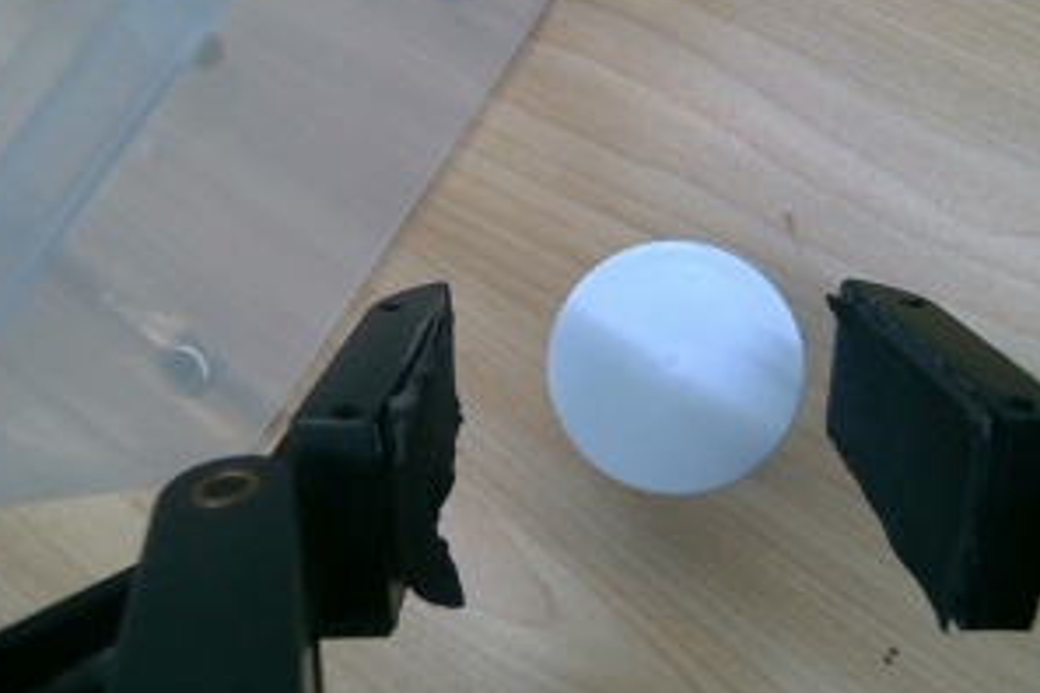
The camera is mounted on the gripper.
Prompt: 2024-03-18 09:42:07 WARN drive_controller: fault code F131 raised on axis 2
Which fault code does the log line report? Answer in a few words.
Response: Fault code F131

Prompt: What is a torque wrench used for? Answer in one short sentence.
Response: A torque wrench is used to tighten a nut or bolt to a set torque.

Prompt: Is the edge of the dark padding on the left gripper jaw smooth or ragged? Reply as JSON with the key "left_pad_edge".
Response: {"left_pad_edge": "ragged"}

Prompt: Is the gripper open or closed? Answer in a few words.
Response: It is open.

Prompt: The thing at pixel [677, 369]: how wide?
Response: About 4.0 centimeters.

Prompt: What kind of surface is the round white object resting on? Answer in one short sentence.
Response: The round white object is on a light wooden surface.

